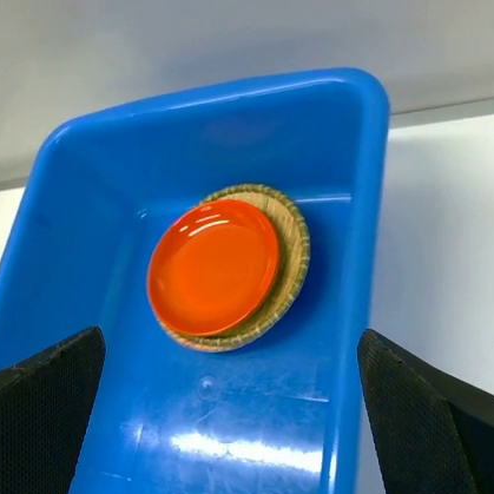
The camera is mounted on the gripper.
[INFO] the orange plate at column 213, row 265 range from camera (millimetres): 481
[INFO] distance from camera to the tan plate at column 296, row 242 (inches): 17.9
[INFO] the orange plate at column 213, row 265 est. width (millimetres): 150
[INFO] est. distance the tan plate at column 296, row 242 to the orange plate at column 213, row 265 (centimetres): 9.0
